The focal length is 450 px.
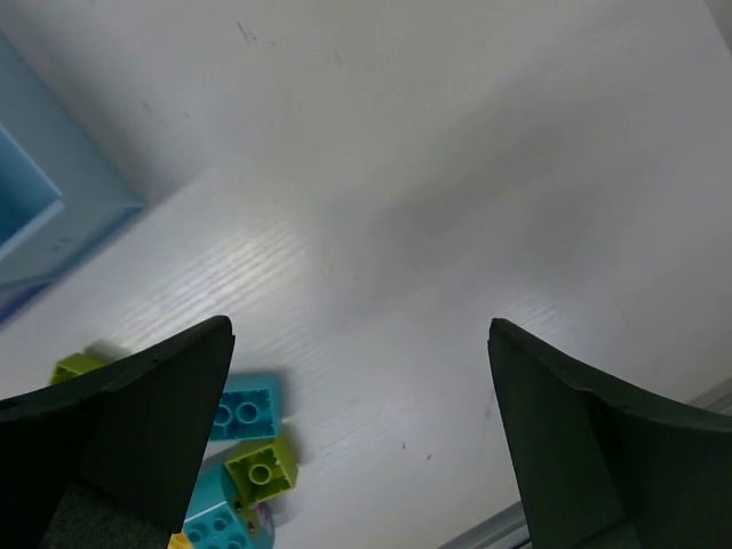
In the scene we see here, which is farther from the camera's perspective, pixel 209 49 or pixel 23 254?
pixel 209 49

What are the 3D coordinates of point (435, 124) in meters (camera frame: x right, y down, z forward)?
(0.034, -0.085, 0.260)

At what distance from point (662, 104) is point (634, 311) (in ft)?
0.41

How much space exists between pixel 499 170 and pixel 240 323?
0.18m

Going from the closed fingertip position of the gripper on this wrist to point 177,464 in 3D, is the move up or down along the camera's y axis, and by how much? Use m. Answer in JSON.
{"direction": "down", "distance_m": 0.029}

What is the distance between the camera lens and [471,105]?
259mm

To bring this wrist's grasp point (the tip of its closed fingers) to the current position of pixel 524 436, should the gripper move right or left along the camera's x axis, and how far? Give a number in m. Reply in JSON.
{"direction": "right", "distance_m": 0.044}

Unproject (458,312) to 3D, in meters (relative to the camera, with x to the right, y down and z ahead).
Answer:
(0.050, 0.025, 0.276)

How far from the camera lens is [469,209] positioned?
26.7cm

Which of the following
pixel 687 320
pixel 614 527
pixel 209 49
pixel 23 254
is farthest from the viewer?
pixel 687 320

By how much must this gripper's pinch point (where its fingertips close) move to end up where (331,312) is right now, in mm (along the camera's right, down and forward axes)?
(-22, 6, 125)

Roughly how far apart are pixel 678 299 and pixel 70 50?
0.39 meters

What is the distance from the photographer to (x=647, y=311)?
27.8 centimetres

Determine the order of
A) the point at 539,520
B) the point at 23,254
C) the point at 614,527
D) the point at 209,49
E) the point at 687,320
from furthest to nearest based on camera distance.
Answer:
1. the point at 687,320
2. the point at 209,49
3. the point at 23,254
4. the point at 539,520
5. the point at 614,527

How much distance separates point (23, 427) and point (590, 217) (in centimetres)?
27.9

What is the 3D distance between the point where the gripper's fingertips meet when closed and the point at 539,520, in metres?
0.07

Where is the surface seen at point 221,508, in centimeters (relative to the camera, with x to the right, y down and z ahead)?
(-8.7, 13.3, 24.9)

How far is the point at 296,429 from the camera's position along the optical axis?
0.28 meters

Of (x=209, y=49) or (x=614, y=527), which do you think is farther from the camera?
(x=209, y=49)

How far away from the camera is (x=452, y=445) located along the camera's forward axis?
0.29 meters

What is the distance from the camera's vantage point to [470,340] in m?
0.28

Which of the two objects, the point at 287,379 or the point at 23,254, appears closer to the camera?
the point at 23,254

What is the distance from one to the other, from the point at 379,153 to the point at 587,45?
0.14 meters

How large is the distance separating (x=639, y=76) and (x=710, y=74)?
42mm

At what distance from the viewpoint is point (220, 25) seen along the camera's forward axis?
0.822 feet

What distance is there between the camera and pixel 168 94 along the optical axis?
255mm

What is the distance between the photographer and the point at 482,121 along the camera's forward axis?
0.854ft
